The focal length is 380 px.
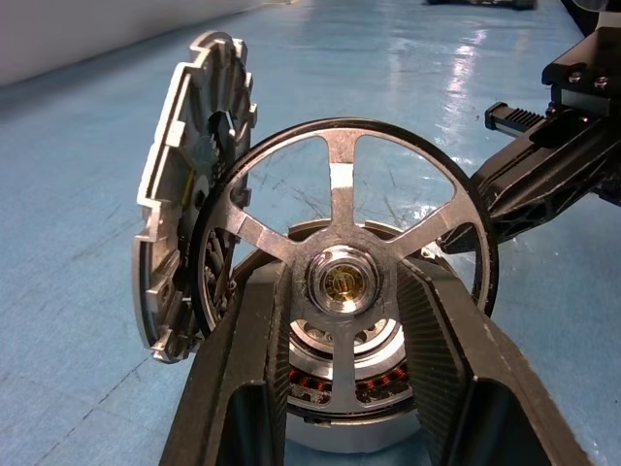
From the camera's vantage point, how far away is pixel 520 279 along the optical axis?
0.637 feet

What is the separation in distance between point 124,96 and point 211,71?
40.4cm

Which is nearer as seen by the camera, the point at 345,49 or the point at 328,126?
the point at 328,126

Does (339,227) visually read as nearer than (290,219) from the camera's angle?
Yes

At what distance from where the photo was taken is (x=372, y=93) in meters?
0.405

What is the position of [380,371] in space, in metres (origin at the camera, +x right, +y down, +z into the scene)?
(0.022, 0.043, 0.123)

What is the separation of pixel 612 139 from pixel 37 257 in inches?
11.18

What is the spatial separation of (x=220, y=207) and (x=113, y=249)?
6.15 inches

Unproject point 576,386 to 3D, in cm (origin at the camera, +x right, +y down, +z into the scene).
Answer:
(10.4, 5.9, 14.8)

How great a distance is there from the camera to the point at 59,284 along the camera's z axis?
0.661 feet

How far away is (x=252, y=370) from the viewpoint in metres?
0.061

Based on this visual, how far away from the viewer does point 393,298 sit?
0.316ft

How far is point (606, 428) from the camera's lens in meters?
0.136

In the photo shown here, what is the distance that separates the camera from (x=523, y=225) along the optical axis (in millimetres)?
141

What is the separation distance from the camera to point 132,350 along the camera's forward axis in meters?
0.167

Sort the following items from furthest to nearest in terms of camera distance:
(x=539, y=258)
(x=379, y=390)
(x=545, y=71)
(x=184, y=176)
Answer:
(x=539, y=258) → (x=545, y=71) → (x=379, y=390) → (x=184, y=176)

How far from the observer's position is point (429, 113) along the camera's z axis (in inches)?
14.22

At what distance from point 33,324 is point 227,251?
0.447 feet

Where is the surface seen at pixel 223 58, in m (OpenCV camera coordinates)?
(-0.022, -0.044, 0.094)

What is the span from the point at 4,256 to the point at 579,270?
1.056ft

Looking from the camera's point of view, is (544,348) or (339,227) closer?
(339,227)

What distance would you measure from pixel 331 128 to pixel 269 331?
49 mm

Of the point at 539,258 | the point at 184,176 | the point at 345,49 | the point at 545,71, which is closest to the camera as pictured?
the point at 184,176
